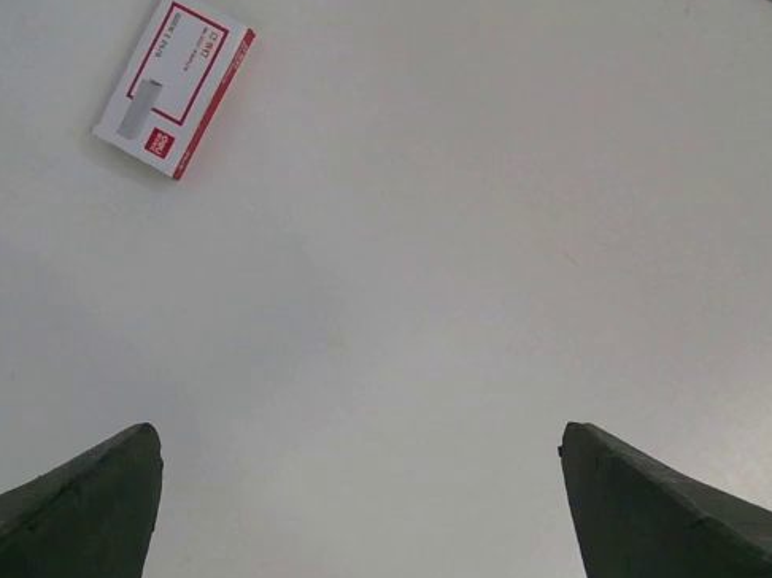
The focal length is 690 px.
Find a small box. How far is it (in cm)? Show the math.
Pixel: (194, 45)
Edge pixels: (130, 60), (218, 105)
Span in the image = √((218 - 130)² + (105 - 60)²) = 99 px
True span ≈ 4.0 cm
Depth = focal length · true span / span in the image = 690 · 4.0 / 99 = 27.9 cm
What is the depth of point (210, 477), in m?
0.292
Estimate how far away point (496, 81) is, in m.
0.273
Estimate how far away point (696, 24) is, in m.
0.264
